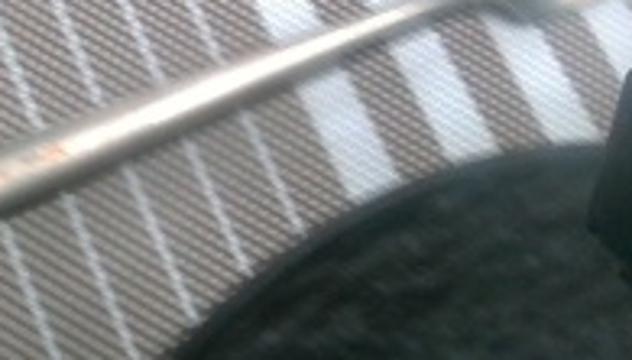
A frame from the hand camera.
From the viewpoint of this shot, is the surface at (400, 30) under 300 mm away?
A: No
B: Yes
B
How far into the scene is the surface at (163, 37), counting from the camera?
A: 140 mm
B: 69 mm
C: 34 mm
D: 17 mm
A
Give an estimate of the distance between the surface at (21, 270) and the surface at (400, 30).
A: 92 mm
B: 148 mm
A
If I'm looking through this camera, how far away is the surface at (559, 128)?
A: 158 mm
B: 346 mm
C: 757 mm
A
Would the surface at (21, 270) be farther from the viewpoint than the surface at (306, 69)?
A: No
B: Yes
A
